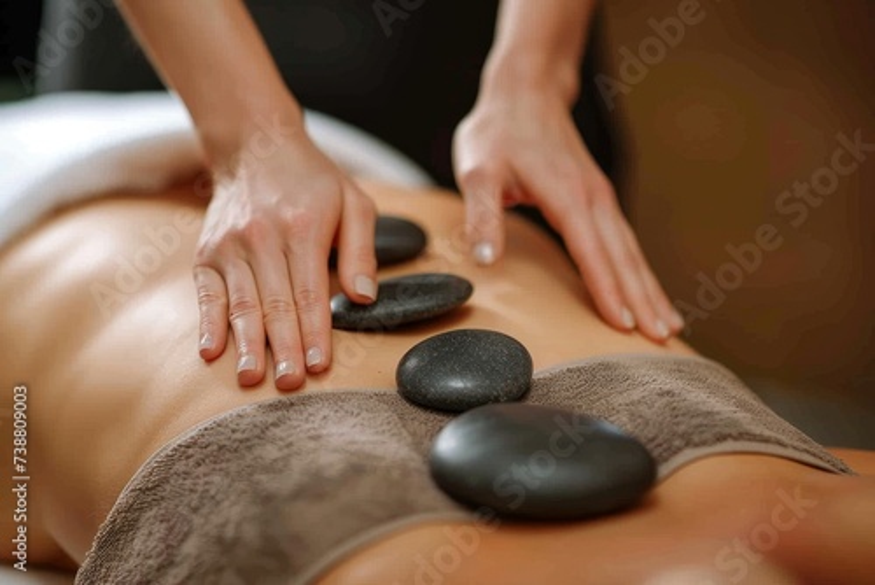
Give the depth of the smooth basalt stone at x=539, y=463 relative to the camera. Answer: 60 centimetres
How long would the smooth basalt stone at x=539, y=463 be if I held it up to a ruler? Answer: 8 centimetres
